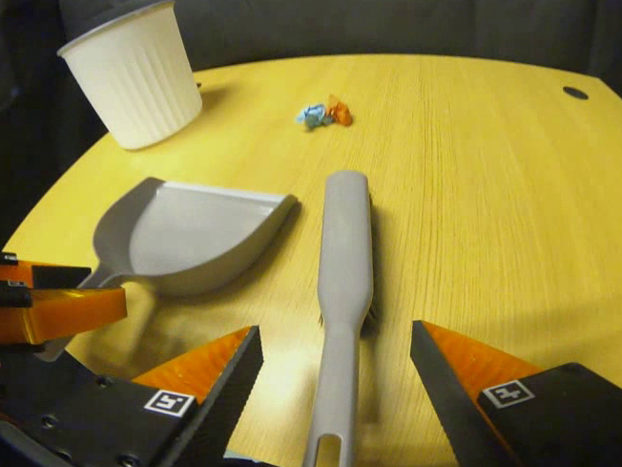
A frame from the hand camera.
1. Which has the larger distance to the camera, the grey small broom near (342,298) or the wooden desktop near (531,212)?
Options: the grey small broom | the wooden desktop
the wooden desktop
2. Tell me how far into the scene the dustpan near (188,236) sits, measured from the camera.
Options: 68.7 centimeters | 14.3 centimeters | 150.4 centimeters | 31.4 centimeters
31.4 centimeters
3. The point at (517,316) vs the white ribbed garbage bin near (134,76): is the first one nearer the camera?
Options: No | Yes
Yes
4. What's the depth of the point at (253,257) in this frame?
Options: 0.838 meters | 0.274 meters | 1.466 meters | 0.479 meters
0.274 meters
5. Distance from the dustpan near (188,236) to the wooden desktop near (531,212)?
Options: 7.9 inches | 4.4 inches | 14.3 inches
14.3 inches
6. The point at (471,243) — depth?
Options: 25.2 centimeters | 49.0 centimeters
25.2 centimeters
